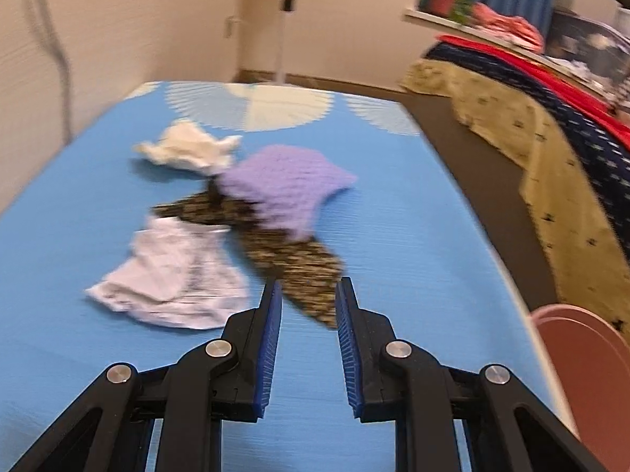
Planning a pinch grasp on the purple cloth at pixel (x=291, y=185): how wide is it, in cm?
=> 7.1 centimeters
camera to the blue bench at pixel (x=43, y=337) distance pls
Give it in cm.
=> 14.8 centimeters
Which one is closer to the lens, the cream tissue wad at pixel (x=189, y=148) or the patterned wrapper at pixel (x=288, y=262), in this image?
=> the patterned wrapper
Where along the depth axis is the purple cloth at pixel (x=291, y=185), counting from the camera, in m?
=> 0.243 meters
